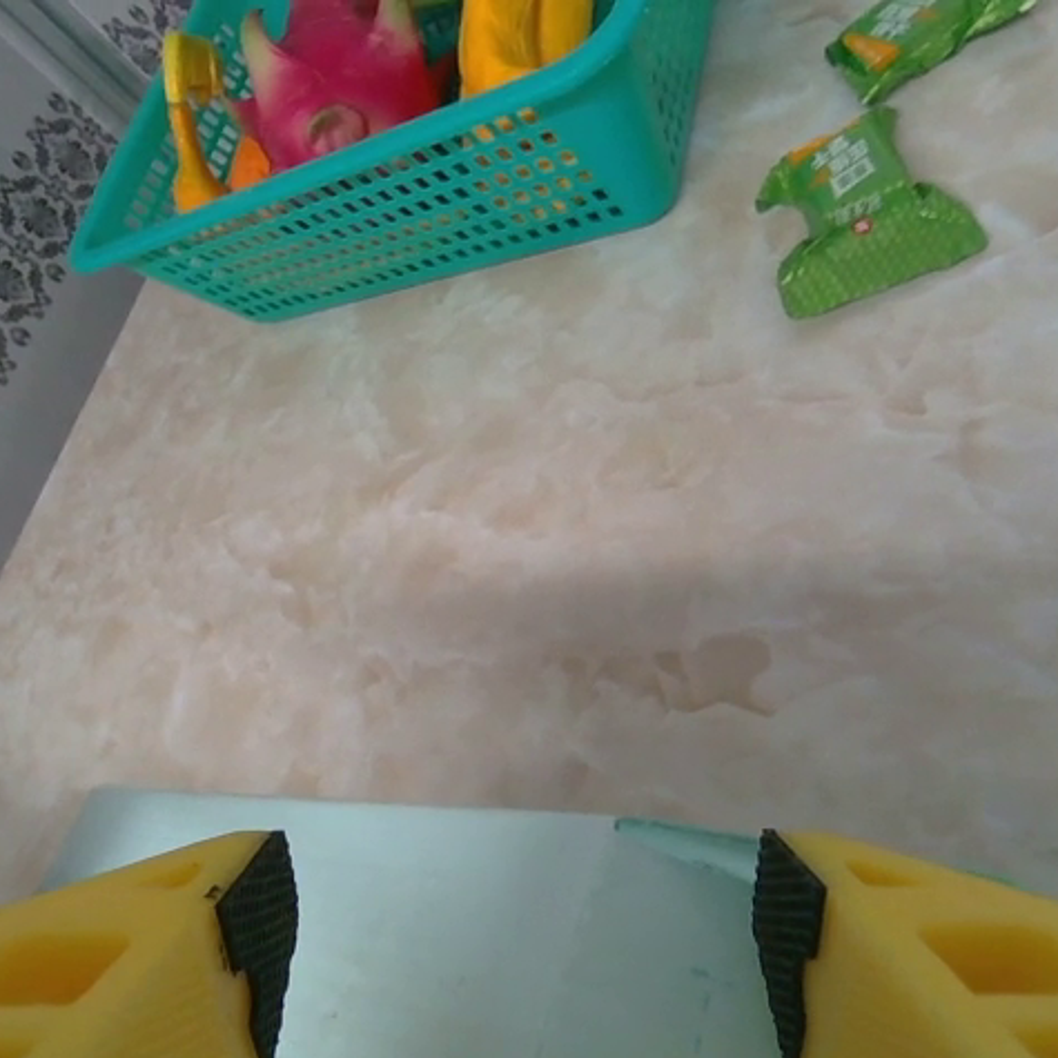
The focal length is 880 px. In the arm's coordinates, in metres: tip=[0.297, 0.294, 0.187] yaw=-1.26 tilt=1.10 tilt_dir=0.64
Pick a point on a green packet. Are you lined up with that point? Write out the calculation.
Green packet: at (885, 228)
Where the gripper would land if lowered straight down: (899, 987)
Error right in the image: about 0.052 m
Error up in the image: about 0.241 m
Image right, in the arm's axes = (cos(yaw), sin(yaw)) = (cos(-1.26), sin(-1.26)) = (0.306, -0.952)
Image up, in the arm's axes = (-sin(yaw), cos(yaw)) = (0.952, 0.306)
Move = error right * image right + error up * image up = 0.052 * (0.306, -0.952) + 0.241 * (0.952, 0.306) = (0.245, 0.024) m
Target = tip + move = (0.297, 0.294) + (0.245, 0.024) = (0.542, 0.318) m
Length of the move = sqrt(0.245^2 + 0.024^2) = 0.246 m
Lined up (within 0.02 m)? 0.246 >= 0.02, so no
